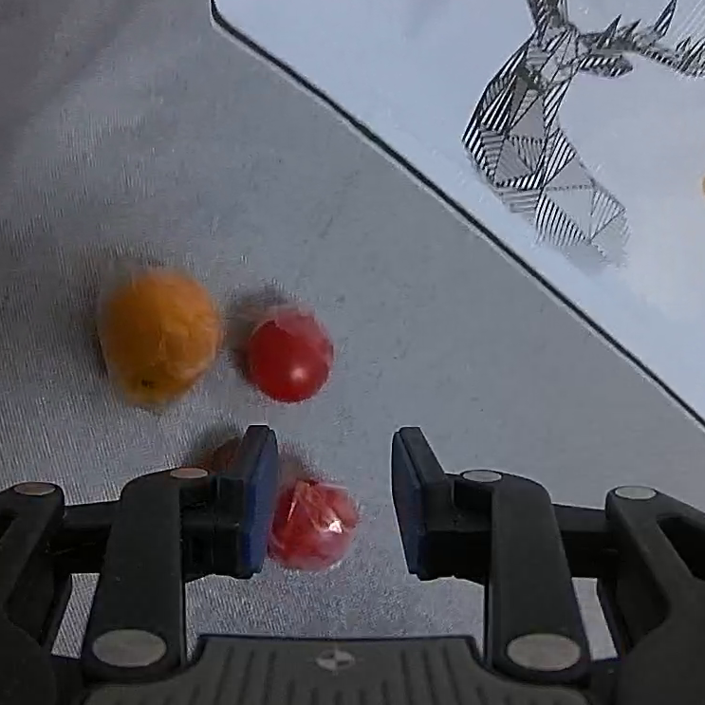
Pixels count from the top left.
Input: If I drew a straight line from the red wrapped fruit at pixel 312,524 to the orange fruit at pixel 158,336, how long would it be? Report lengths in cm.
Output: About 8 centimetres.
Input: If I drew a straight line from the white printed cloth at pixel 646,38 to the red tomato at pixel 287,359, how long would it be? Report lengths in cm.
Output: About 28 centimetres.
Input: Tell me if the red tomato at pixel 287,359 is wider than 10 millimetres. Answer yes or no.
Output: Yes.
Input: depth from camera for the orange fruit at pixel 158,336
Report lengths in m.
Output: About 0.20 metres.
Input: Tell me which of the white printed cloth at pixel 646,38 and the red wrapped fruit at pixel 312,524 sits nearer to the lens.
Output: The red wrapped fruit is closer.
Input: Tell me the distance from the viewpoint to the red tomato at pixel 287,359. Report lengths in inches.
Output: It's 9 inches away.
